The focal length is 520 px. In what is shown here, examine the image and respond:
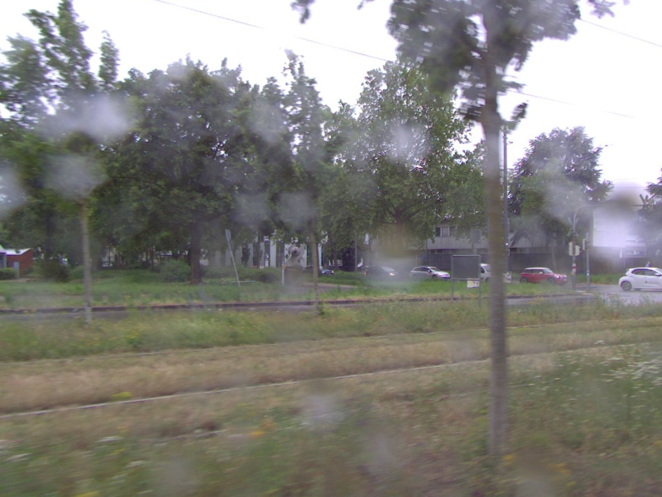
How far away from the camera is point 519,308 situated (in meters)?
14.7

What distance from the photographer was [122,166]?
1115 inches

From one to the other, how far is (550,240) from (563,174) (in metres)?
15.3

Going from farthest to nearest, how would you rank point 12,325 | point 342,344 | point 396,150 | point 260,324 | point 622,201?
point 622,201, point 396,150, point 260,324, point 12,325, point 342,344

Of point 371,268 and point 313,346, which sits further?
point 371,268

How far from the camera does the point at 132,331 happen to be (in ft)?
31.2

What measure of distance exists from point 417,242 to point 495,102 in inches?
2916

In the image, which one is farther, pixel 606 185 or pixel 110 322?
pixel 606 185

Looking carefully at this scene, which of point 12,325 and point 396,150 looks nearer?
point 12,325

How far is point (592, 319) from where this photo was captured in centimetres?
1307

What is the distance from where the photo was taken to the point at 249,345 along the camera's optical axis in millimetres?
8784

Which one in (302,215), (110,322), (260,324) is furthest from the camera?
(302,215)

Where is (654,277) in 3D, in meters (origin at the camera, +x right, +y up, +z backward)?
(20.55, -1.74, -32.78)

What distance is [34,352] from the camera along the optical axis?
324 inches

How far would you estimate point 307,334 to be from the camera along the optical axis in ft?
33.2

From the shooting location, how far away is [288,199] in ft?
43.4

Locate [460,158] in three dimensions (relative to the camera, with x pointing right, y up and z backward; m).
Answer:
(10.46, 6.99, -42.12)

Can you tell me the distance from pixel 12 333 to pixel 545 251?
70.5 metres

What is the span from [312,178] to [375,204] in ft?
102

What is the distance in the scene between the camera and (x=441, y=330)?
1096 centimetres

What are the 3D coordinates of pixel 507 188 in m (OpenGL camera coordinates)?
(23.20, 7.50, -68.12)

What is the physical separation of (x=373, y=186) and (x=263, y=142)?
34.1 metres

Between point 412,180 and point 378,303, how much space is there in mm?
28607
